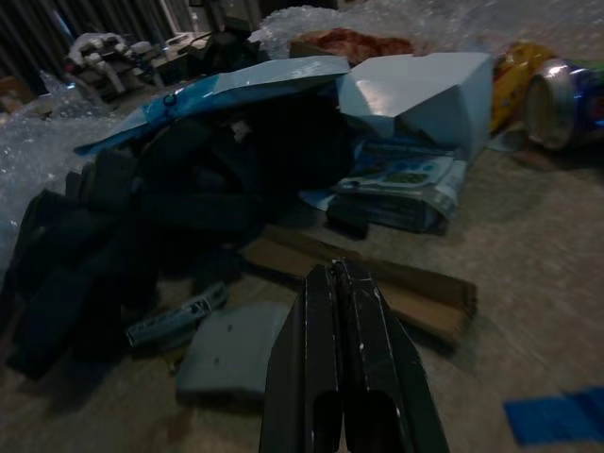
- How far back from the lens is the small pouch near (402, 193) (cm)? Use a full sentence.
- The small pouch near (402, 193) is at a depth of 23.4 centimeters.
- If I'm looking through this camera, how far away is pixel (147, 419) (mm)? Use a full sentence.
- The z-distance from the camera to pixel (147, 419) is 178 millimeters.
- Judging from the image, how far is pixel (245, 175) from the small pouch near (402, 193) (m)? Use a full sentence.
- In the real scene, pixel (245, 175) and the small pouch near (402, 193) are separated by 0.098 meters, point to point.
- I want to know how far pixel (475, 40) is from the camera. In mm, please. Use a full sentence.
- From where the picture was taken, pixel (475, 40) is about 347 millimeters away.
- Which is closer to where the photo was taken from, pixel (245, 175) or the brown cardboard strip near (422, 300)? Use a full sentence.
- Between the brown cardboard strip near (422, 300) and pixel (245, 175), the nearer to the camera turns out to be the brown cardboard strip near (422, 300).
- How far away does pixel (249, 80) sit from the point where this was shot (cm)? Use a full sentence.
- Pixel (249, 80) has a depth from the camera of 23.1 centimeters.
